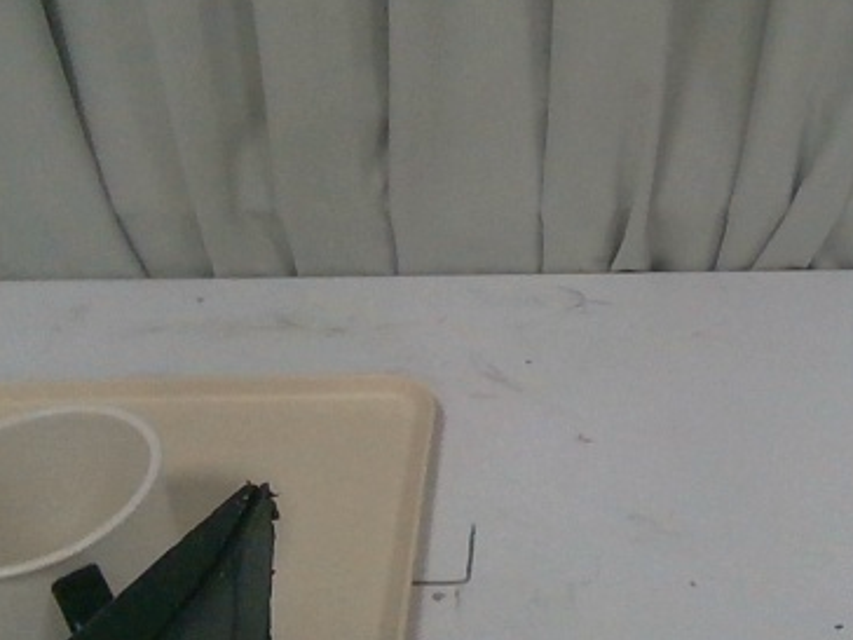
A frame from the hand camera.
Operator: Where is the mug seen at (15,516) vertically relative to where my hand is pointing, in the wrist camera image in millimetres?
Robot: 217 millimeters down.
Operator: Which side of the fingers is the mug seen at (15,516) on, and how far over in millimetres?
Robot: 235 millimeters to the left.
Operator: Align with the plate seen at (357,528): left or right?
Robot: Left.
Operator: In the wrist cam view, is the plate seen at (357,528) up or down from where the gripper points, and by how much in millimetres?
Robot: 261 millimeters down.
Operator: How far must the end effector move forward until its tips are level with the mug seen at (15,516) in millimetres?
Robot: 216 millimeters.
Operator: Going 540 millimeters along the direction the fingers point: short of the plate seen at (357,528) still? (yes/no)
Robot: No.
